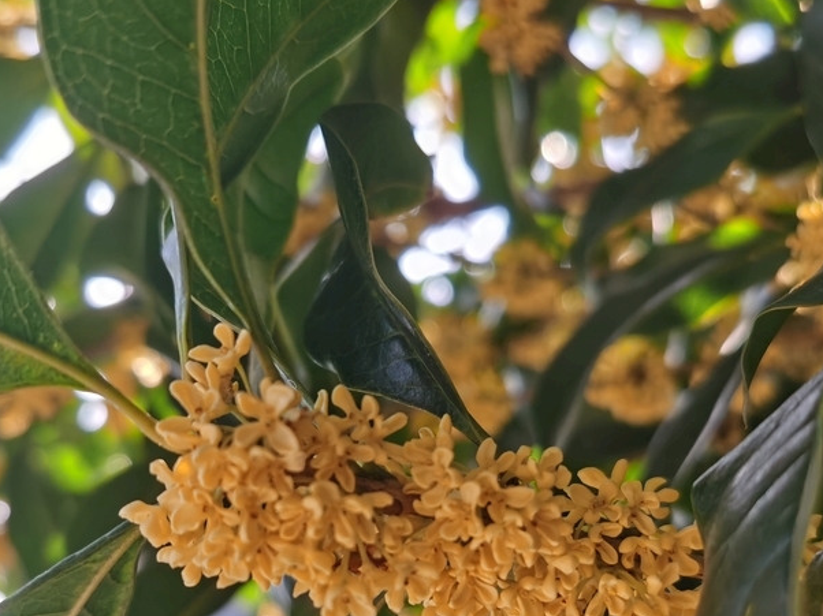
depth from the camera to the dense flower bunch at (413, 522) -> Somewhere near 187 millimetres.
